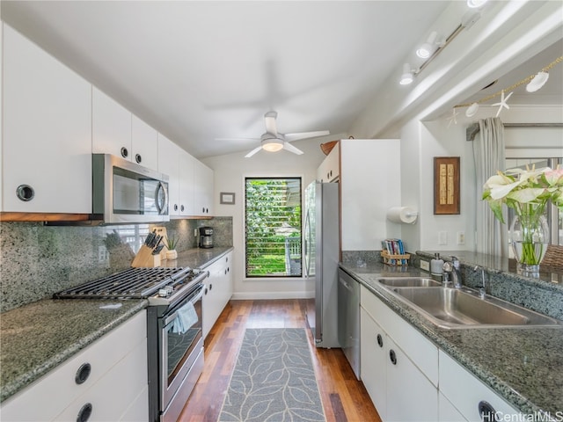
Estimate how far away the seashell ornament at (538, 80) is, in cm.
130.2
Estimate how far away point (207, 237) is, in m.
3.87
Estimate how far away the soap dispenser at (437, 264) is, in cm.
185.7
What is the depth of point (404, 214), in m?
2.23
